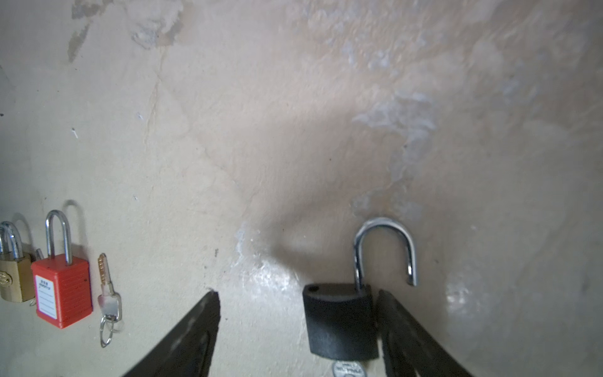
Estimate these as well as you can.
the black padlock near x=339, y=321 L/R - Right.
